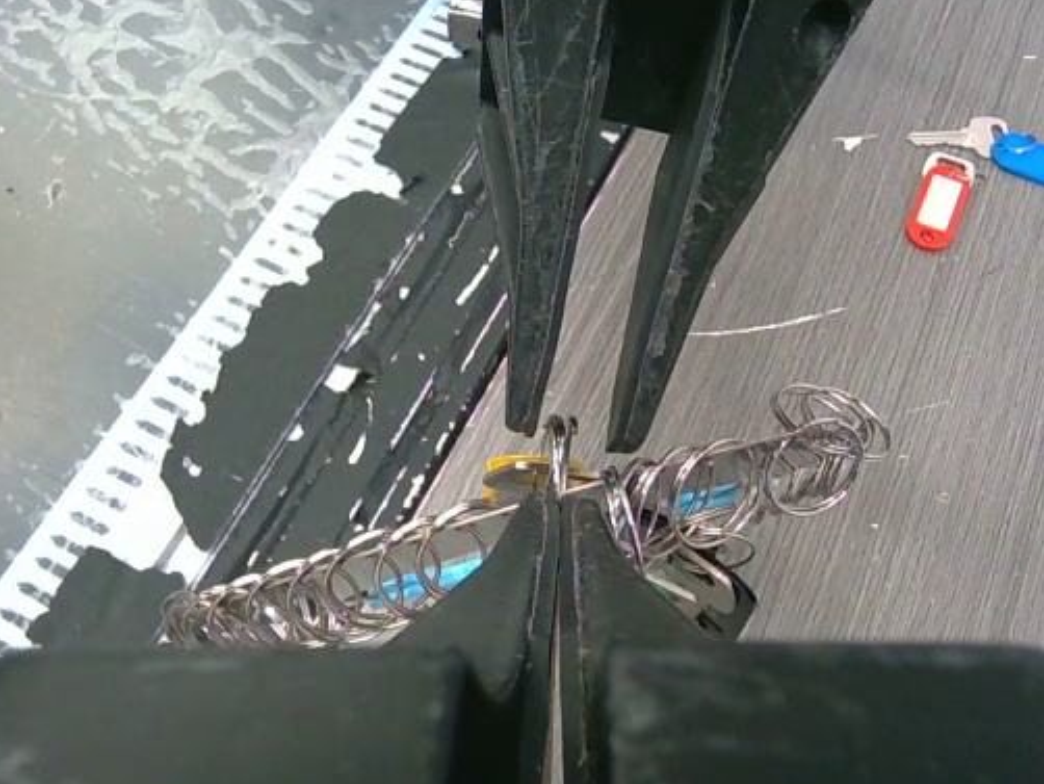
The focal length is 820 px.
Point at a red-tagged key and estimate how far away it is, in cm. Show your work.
Pixel: (949, 177)
Opposite edges: (917, 195), (964, 211)
Span in pixels = sqrt((964 - 917)**2 + (211 - 195)**2) = 50 px
Actual span ~ 2.4 cm
Distance from the camera = focal length * actual span / span in pixels = 820 * 2.4 / 50 = 39.4 cm
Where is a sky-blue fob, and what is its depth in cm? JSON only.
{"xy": [1042, 163], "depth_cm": 40.6}
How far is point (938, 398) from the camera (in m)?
0.36
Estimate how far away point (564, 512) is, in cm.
13.4
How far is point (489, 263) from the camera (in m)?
0.38
